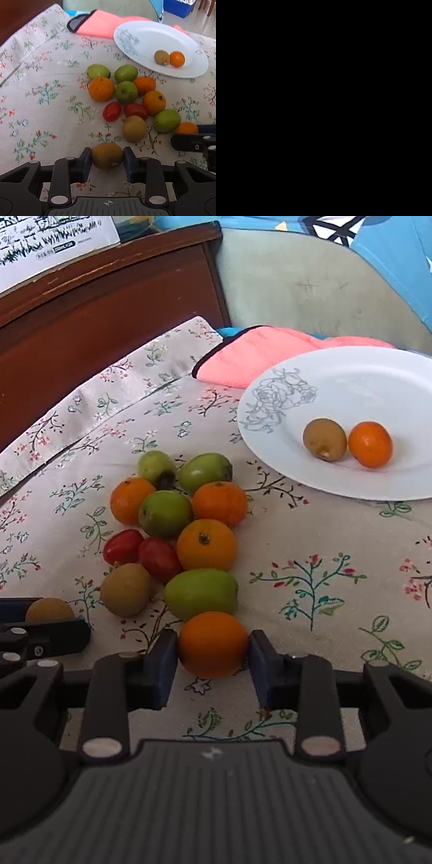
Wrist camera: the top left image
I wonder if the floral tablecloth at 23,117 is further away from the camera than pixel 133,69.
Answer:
No.
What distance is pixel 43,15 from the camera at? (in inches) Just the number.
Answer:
13.4
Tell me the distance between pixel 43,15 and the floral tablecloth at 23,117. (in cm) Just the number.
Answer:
28.3
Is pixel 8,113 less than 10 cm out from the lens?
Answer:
No.
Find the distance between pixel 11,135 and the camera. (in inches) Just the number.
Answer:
7.1
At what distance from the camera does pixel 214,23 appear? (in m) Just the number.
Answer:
1.721
